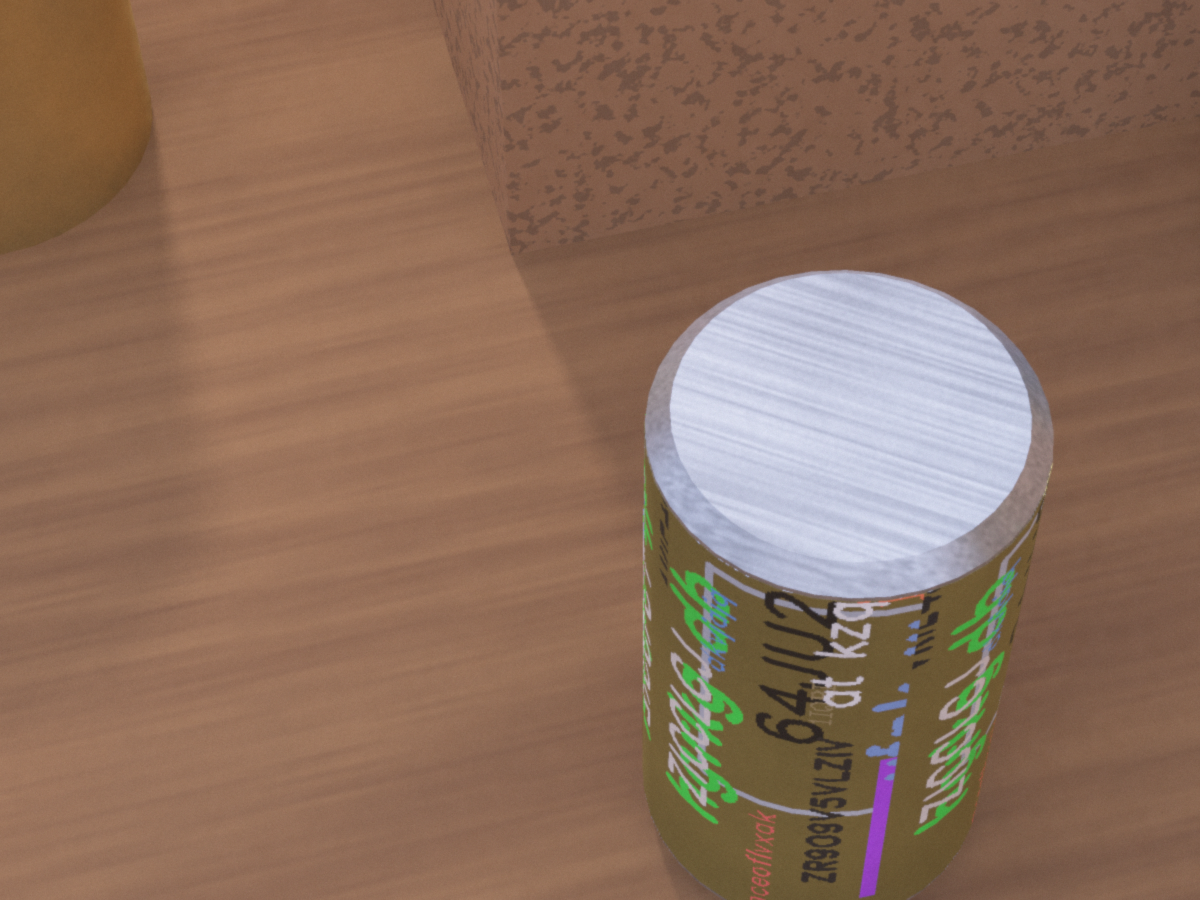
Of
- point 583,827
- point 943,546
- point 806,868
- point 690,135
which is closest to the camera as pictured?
point 943,546

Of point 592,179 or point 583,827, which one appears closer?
point 583,827

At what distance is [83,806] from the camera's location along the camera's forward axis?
51.6cm

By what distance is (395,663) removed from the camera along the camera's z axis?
53.5cm

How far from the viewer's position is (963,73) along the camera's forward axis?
0.589 m

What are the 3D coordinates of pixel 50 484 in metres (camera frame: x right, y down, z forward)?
(-0.118, 0.007, 0.563)

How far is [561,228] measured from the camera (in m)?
0.596

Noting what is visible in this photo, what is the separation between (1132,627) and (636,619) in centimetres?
10.2

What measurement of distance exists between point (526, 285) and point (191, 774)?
14.1 centimetres

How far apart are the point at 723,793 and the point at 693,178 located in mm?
177

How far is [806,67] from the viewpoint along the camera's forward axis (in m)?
0.574

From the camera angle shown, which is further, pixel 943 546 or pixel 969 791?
pixel 969 791

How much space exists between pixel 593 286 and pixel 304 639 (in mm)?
111

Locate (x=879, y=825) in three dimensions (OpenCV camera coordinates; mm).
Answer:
(50, 67, 466)

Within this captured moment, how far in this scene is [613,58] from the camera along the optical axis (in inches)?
21.90

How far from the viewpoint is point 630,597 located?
0.544 metres

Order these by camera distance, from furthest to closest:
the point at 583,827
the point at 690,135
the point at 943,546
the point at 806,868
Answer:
1. the point at 690,135
2. the point at 583,827
3. the point at 806,868
4. the point at 943,546

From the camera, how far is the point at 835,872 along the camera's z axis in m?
0.478

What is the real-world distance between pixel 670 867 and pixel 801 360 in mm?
127

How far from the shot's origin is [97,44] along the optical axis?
578mm

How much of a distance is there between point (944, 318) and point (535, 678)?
141 millimetres

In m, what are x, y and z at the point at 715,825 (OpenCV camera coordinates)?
(0.021, 0.069, 0.478)
